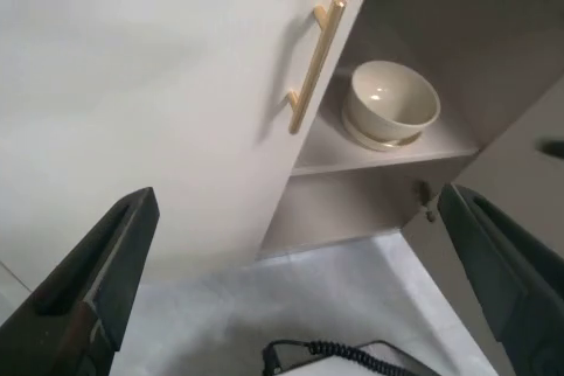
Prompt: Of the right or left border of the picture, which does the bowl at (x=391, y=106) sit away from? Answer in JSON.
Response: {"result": "left"}

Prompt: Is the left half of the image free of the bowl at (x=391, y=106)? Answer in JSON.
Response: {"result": "yes"}

